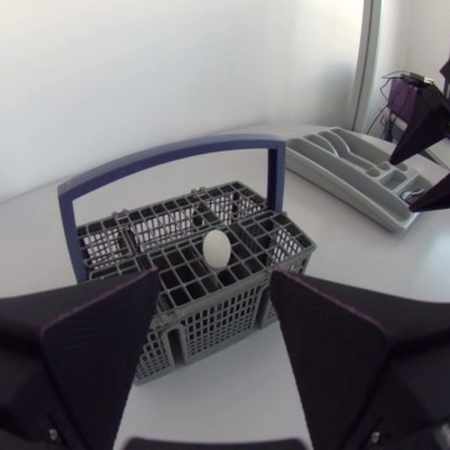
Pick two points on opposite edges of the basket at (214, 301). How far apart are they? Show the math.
Real size ≈ 18.1 cm
Edges: (169, 199), (230, 344)
Apparent size = √((230 − 169)² + (344 − 199)²) = 157 px
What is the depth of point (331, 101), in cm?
116.9
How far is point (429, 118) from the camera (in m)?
0.213
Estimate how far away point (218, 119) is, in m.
0.841
